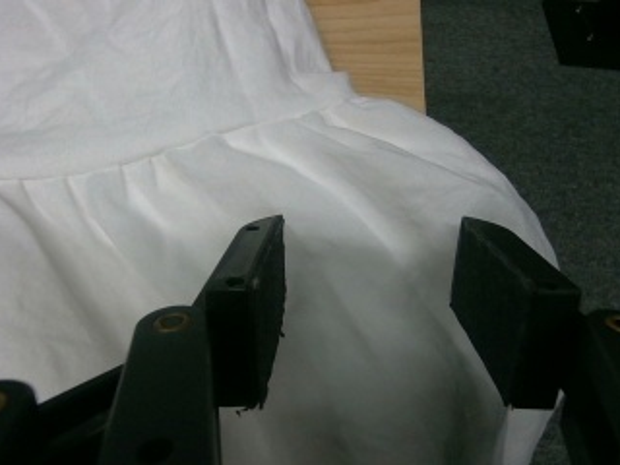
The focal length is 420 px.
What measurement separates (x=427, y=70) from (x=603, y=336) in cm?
107.7

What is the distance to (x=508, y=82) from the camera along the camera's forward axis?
3.272ft

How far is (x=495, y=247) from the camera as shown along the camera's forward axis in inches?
3.19

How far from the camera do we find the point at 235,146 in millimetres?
165

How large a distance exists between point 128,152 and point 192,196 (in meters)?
0.037

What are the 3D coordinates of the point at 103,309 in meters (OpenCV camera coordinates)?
(-0.061, 0.023, 0.128)

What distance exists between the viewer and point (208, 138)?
168 mm

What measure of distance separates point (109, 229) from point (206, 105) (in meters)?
0.062

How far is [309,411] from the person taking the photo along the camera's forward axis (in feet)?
0.348

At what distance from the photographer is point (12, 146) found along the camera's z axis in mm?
173

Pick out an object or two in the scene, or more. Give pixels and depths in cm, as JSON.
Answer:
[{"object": "gathered lowest tier", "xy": [258, 186], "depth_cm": 15.2}]

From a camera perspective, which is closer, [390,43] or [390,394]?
[390,394]

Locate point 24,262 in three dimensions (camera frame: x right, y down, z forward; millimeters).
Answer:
(-97, 10, 147)

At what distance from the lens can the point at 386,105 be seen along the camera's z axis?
0.534 feet

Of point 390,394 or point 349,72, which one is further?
point 349,72

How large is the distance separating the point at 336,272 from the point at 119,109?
11.9cm

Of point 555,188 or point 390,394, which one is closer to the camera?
point 390,394

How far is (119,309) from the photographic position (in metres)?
0.128
